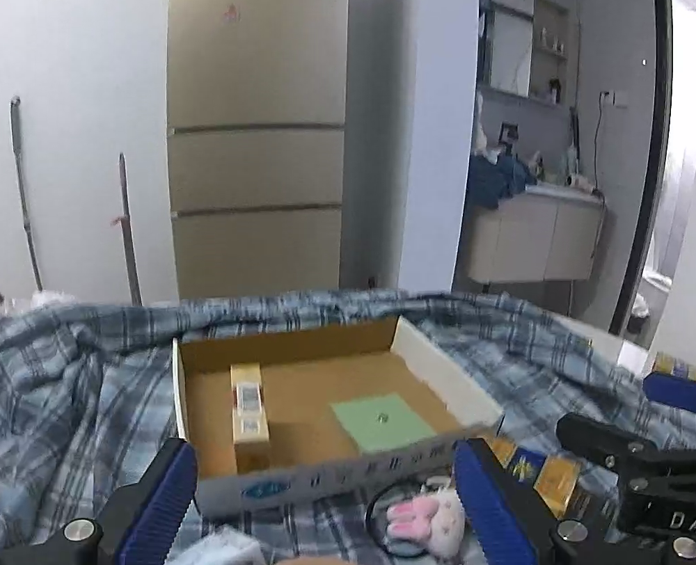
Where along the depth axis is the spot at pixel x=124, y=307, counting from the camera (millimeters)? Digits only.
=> 430
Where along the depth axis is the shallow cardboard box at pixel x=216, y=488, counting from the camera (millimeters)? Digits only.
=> 227
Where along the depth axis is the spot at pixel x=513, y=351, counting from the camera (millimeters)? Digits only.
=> 479
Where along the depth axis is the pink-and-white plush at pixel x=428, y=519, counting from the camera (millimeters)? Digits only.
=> 228
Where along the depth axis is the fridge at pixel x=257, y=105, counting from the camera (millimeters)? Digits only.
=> 1133
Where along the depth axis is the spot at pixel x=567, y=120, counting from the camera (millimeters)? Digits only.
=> 1998
